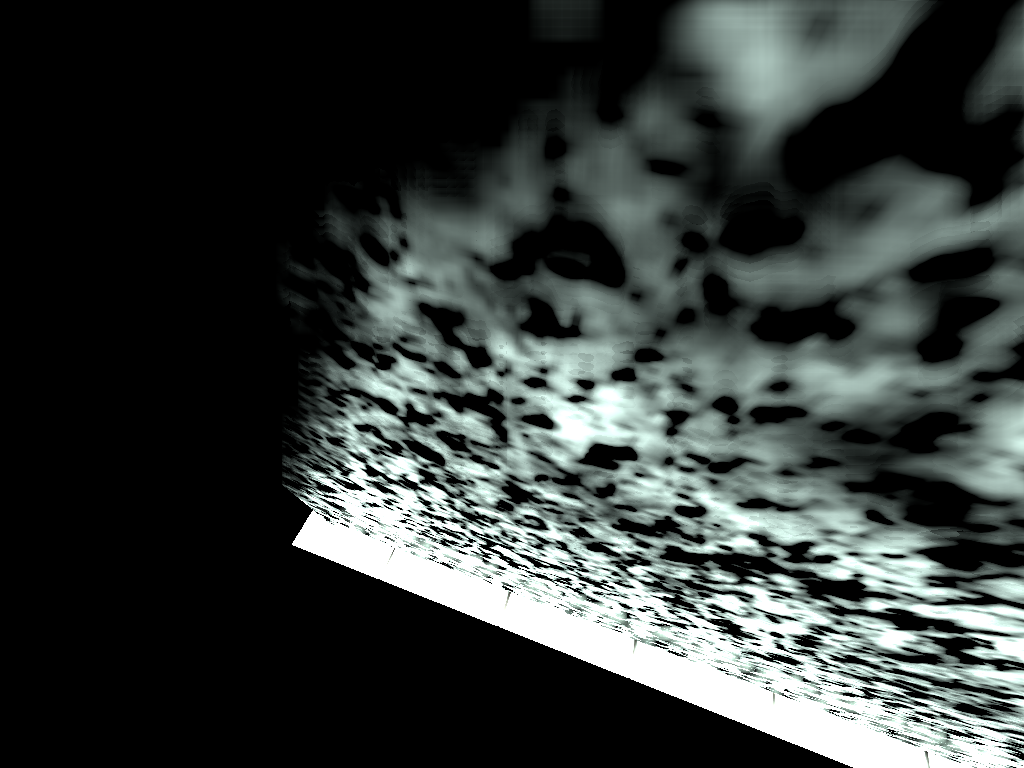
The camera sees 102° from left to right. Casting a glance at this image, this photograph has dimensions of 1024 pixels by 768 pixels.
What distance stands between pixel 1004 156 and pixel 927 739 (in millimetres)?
1505

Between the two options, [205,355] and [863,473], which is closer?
[863,473]

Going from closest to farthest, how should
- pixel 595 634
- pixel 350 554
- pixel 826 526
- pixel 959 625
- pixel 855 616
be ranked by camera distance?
pixel 826 526
pixel 959 625
pixel 855 616
pixel 595 634
pixel 350 554

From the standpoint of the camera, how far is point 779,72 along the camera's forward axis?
0.132 metres

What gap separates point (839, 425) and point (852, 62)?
0.645 feet

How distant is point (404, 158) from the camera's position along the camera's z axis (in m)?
0.200

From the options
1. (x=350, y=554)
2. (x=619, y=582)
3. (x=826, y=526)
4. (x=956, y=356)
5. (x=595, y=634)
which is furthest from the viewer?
(x=350, y=554)

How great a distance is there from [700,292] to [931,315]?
92 millimetres

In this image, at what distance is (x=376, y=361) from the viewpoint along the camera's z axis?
37.4 centimetres

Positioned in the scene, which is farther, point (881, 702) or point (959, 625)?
point (881, 702)

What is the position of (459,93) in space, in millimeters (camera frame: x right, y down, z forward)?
(-21, -117, 168)

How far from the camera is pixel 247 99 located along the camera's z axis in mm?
202

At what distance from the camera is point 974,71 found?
11.8 cm

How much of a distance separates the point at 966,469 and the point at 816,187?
0.215 meters

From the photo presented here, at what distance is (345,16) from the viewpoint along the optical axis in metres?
0.159

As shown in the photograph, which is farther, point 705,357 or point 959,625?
point 959,625

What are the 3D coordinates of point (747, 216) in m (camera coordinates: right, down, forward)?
(0.096, -0.068, 0.170)

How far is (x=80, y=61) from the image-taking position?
217mm

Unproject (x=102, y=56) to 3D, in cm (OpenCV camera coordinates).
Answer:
(-20.6, -16.5, 21.0)

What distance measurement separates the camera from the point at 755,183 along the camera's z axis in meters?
0.159

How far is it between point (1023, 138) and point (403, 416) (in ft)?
1.450

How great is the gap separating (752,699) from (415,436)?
1345mm

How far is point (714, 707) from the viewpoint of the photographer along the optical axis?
1.170 meters
